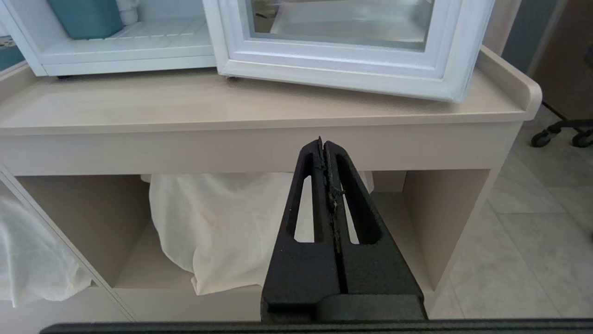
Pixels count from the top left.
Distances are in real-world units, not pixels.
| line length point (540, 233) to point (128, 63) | 159.1 cm |
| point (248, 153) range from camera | 46.0 cm |
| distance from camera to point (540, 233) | 126.9 cm |
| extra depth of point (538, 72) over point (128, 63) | 149.0 cm |
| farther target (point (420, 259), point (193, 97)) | point (420, 259) |
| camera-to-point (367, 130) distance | 42.4 cm |
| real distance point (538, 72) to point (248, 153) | 239.1 cm |
